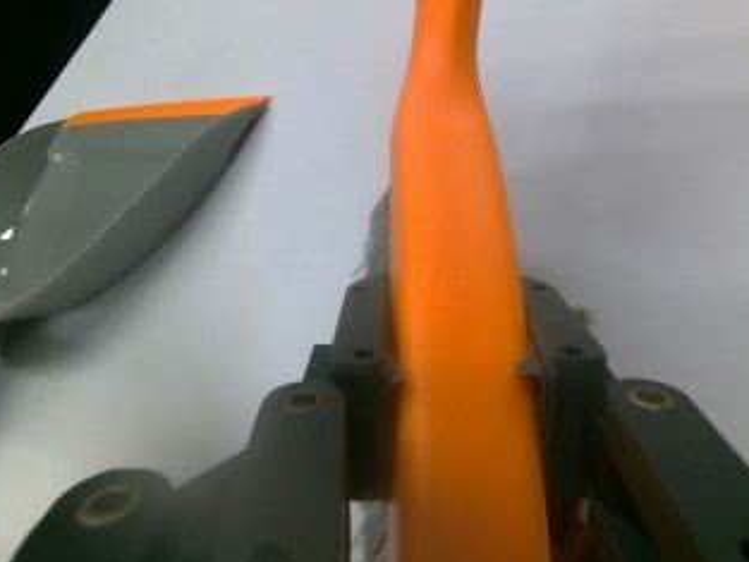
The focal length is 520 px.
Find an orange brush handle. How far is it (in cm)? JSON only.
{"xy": [467, 498], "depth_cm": 7.0}
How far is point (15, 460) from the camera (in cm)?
20.8
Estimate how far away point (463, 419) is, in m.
0.075
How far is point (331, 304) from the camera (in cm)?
17.3
